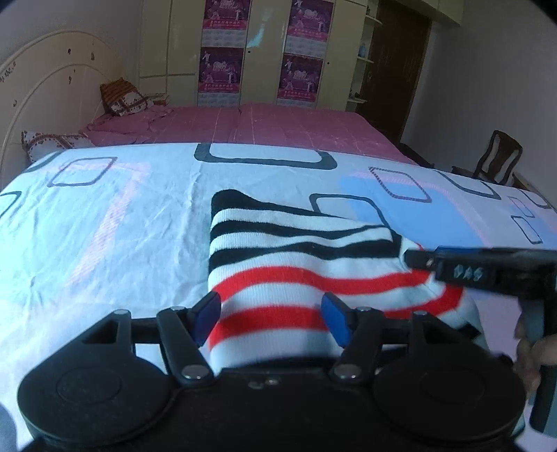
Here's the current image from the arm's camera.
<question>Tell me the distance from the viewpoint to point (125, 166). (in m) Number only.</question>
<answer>0.353</answer>
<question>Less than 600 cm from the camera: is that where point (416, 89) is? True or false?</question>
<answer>True.</answer>
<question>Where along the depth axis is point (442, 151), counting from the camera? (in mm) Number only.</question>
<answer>2481</answer>
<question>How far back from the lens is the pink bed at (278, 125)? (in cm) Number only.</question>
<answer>131.2</answer>
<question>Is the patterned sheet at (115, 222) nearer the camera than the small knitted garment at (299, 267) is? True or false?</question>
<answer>False.</answer>
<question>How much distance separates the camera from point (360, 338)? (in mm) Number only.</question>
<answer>77</answer>
